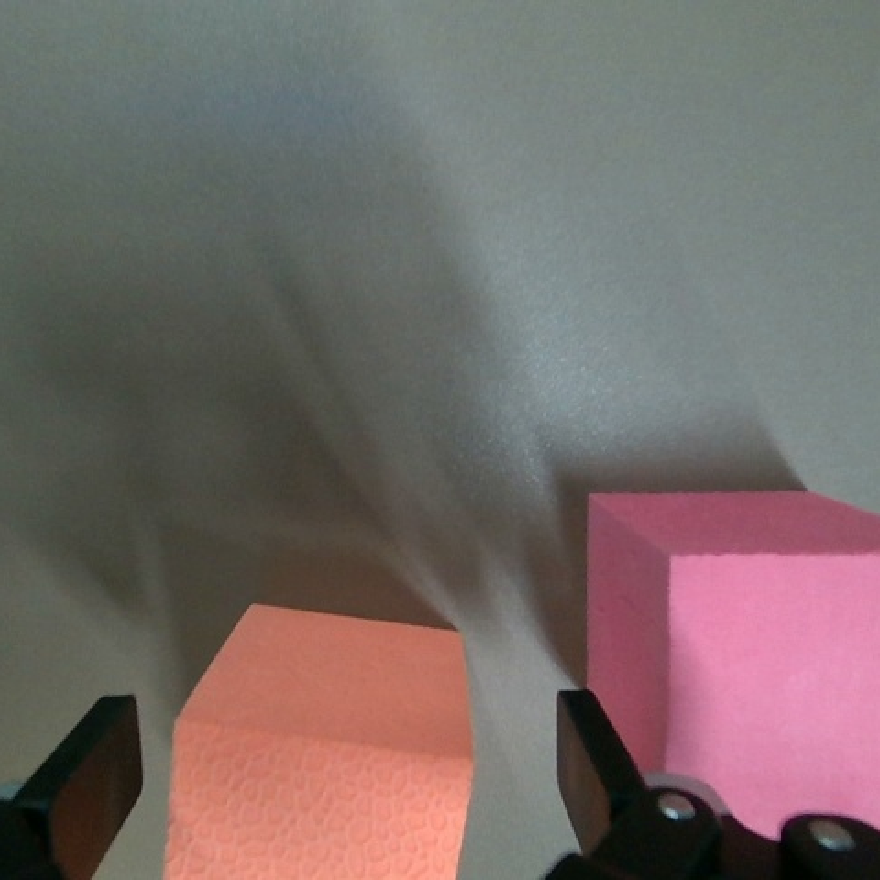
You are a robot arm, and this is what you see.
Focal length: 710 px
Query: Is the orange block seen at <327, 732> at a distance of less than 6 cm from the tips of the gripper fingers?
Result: Yes.
